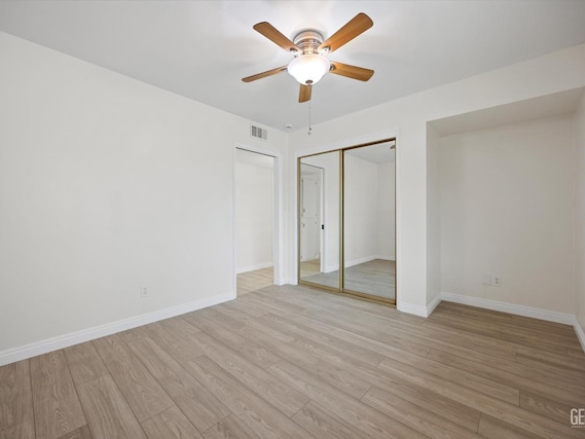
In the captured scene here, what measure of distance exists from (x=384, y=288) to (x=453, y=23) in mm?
2962

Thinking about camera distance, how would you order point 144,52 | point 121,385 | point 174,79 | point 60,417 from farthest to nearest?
point 174,79, point 144,52, point 121,385, point 60,417

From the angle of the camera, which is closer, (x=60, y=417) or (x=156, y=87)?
(x=60, y=417)

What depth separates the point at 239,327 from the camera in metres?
2.67

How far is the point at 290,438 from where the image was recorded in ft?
4.41

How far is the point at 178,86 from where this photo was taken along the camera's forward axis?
9.14 ft

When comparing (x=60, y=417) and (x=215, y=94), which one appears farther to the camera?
(x=215, y=94)

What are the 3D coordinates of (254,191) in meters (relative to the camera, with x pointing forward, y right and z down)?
(5.74, -0.91, -0.65)

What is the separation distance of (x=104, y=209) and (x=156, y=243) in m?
0.64

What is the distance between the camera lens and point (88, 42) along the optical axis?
204 centimetres

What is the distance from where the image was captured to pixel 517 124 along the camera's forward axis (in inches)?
122

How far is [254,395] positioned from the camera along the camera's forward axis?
1.66m

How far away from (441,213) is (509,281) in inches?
43.7

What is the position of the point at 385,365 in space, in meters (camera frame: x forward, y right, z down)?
(2.03, 0.74, 1.18)

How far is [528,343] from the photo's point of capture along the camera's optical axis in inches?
94.9

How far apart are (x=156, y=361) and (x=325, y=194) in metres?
3.23

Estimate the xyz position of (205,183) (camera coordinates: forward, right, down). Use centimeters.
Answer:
(327, -118, -48)

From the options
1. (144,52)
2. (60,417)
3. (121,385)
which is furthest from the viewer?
(144,52)

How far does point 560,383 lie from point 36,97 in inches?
185

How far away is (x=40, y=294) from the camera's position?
6.80 feet

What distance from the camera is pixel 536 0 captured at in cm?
175

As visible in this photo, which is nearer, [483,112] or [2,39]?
[2,39]

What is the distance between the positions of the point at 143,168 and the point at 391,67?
281 cm
